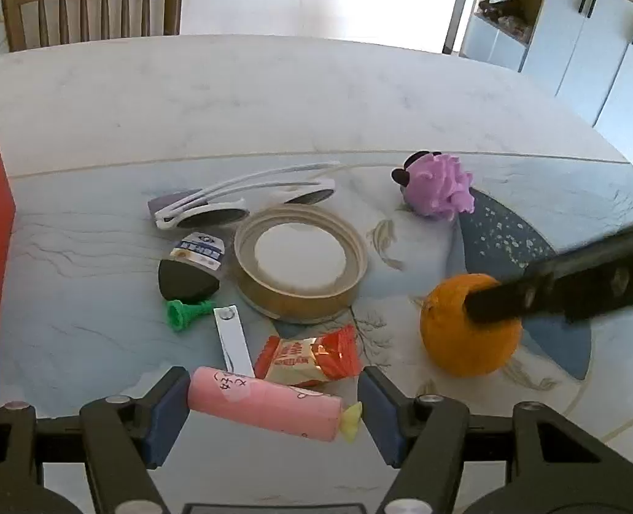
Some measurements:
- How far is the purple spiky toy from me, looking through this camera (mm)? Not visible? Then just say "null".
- 310 mm
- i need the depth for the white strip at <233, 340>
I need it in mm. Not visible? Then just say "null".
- 223 mm
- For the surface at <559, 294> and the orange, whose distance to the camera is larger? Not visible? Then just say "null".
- the orange
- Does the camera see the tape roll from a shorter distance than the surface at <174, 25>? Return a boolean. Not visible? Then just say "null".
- true
